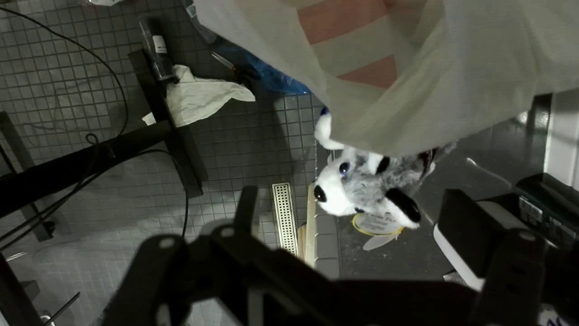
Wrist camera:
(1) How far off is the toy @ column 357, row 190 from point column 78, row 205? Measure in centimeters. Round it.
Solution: 156
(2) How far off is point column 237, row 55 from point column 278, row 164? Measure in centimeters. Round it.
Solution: 46
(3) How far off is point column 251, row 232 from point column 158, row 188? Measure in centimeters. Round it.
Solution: 139
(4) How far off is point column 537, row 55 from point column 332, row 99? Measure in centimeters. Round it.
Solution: 8
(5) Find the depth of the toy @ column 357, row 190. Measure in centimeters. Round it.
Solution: 23
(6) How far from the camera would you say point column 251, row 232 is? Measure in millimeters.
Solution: 121
